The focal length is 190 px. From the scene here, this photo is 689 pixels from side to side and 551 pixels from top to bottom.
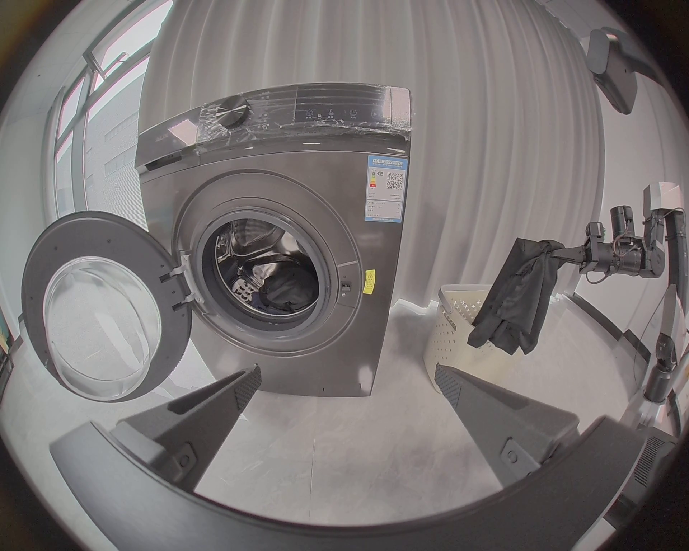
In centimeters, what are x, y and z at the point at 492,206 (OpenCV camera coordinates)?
(81.1, -37.1, 80.6)

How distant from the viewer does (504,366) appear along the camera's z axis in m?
0.499

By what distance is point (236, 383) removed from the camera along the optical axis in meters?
0.073

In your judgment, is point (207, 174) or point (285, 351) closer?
point (207, 174)

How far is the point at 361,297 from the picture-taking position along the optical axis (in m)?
0.386

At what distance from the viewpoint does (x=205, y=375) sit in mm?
598

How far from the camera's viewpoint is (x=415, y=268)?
101.6 cm

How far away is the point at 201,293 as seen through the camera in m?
0.401

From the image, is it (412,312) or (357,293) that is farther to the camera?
(412,312)

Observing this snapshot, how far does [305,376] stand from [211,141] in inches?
24.35

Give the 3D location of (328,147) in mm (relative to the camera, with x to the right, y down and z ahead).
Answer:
(-24, -203, 259)

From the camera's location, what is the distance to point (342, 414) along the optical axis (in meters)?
0.533

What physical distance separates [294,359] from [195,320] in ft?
0.993

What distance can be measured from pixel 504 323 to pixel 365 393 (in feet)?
1.555

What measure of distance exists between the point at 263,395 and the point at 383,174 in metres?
0.761

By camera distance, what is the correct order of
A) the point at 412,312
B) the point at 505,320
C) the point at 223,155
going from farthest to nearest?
the point at 412,312 > the point at 505,320 > the point at 223,155

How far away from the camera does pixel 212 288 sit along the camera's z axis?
1.340 feet
